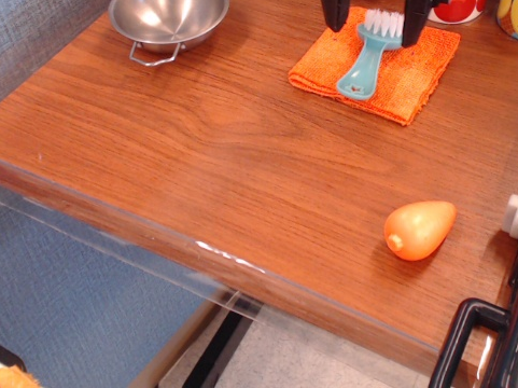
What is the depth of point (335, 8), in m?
0.469
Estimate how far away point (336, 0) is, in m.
0.464
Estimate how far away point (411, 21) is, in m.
0.451
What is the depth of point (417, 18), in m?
0.448
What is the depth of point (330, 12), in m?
0.474
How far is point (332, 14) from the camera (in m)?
0.474
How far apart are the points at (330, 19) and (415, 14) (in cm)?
6.5
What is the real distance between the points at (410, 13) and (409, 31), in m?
0.015
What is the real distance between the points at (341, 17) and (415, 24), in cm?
6.0
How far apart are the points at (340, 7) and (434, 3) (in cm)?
6.8
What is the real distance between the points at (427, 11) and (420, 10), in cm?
0.4
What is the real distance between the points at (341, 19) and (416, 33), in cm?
6.0
